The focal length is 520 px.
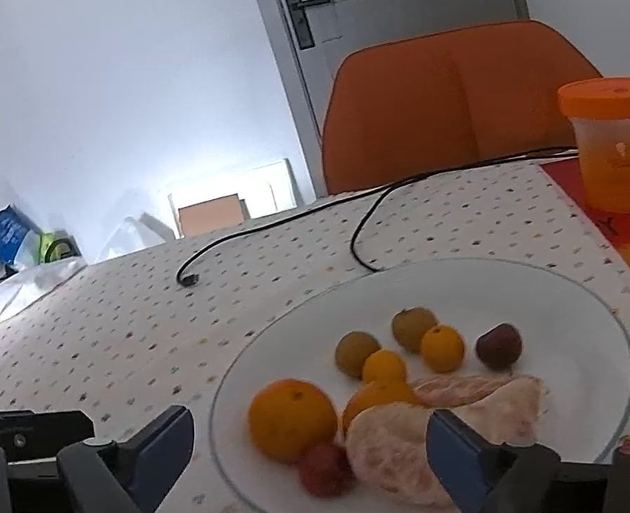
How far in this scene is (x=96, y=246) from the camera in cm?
203.8

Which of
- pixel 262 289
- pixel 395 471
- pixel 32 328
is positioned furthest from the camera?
pixel 32 328

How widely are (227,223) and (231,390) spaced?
166.6 centimetres

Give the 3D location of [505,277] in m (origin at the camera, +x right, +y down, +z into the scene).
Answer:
(0.115, 0.011, 0.303)

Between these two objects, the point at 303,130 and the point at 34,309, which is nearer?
the point at 34,309

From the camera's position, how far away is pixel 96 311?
1.742 ft

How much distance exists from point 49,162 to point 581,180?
1962mm

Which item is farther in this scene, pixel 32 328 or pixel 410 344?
pixel 32 328

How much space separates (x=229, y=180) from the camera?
6.223ft

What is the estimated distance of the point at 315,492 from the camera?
0.214 m

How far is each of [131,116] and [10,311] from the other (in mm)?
1398

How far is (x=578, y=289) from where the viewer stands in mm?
260

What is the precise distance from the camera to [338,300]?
0.332 meters

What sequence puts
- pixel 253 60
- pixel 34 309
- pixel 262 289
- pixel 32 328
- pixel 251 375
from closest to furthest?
1. pixel 251 375
2. pixel 262 289
3. pixel 32 328
4. pixel 34 309
5. pixel 253 60

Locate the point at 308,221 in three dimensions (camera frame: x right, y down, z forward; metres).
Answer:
(-0.007, -0.039, 0.589)

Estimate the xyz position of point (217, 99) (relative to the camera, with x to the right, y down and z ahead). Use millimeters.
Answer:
(-342, -561, 1792)

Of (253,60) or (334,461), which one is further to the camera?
(253,60)

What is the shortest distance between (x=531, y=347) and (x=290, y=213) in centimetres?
40.9

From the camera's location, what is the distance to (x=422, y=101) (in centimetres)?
79.5

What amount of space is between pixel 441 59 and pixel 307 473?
2.451 ft

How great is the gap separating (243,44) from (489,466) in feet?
5.954

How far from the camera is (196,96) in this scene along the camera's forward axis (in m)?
1.789

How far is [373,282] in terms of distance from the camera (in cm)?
33.7
